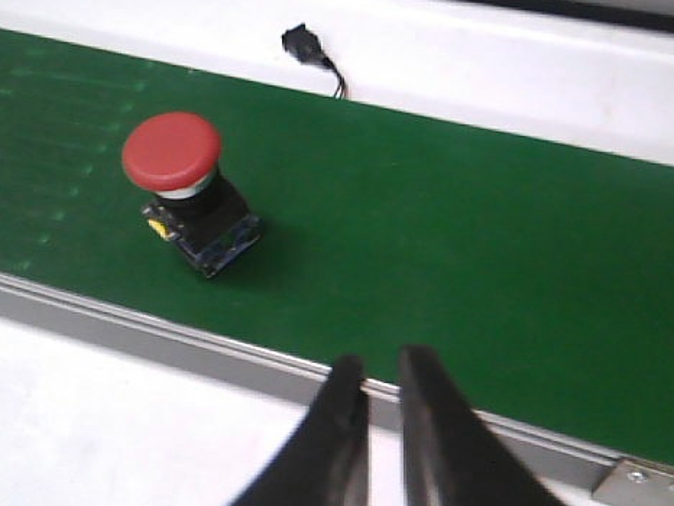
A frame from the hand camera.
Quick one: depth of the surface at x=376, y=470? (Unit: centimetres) Roughly 9.0 cm.
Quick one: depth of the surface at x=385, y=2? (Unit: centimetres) Roughly 51.6 cm.
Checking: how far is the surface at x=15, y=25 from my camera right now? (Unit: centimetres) Roughly 53.7 cm.
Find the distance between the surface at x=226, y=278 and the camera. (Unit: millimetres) Roughly 332 mm.
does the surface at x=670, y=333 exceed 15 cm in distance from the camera Yes.
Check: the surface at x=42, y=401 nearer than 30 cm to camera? No.
